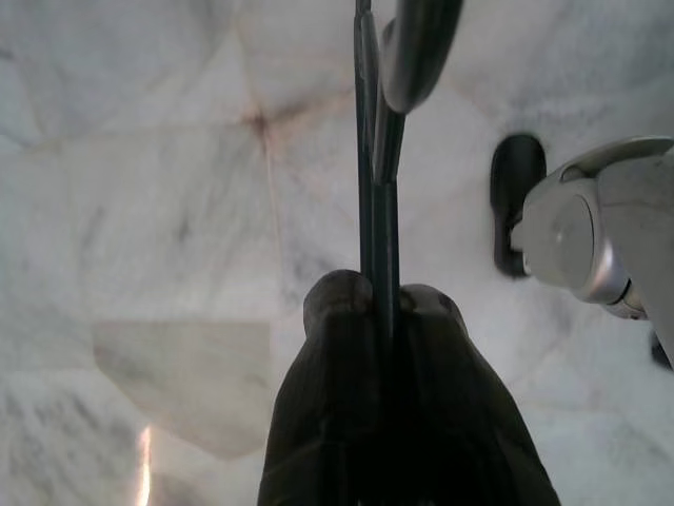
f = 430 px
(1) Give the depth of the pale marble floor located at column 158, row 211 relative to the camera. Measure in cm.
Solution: 70.2
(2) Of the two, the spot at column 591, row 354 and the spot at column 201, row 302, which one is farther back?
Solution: spot at column 201, row 302
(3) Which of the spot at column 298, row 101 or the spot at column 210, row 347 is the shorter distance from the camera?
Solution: spot at column 298, row 101
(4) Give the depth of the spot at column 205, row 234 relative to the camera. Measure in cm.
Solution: 69.3
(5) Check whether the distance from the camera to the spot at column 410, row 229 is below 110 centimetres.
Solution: Yes.
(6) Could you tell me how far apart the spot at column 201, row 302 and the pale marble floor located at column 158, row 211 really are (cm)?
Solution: 16.6
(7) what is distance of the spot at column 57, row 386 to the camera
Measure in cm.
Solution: 81.9
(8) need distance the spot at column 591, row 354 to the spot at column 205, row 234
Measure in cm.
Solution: 61.4
